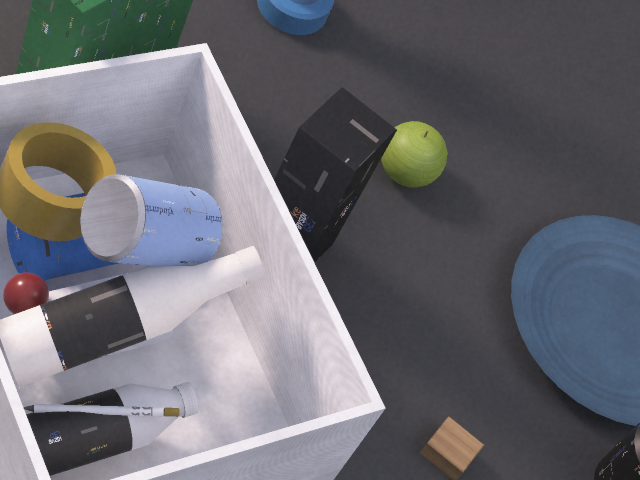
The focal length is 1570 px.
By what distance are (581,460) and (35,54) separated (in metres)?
0.667

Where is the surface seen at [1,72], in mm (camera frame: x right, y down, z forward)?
(-326, -172, 1610)

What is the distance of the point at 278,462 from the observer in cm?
132.9

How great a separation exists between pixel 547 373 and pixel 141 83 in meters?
0.496

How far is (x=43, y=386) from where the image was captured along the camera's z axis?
1429 mm

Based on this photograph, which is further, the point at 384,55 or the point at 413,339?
the point at 384,55

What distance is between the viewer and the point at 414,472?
4.920ft

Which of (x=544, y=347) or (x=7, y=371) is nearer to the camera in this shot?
(x=7, y=371)

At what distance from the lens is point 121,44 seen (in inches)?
59.85

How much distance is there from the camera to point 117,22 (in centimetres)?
147.7

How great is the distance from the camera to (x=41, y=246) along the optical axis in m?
1.431

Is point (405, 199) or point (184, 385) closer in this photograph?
point (184, 385)

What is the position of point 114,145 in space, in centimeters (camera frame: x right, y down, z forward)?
(-20.4, -9.4, 155.7)

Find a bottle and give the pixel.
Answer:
(105,432)

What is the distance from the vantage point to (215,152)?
1.499 m

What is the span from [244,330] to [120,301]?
0.218 m

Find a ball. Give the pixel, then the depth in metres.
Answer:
(25, 292), 1.369 metres

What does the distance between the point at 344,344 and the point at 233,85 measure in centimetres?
44.4

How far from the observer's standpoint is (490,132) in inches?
69.61
